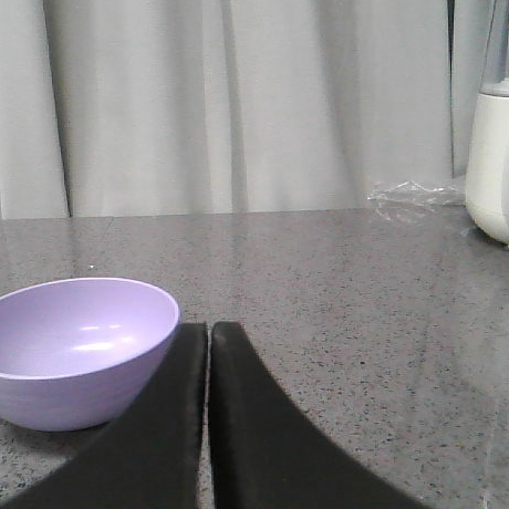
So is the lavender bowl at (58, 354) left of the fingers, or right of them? left
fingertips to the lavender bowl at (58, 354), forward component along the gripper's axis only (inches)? 8.5
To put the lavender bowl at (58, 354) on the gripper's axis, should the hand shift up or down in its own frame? down
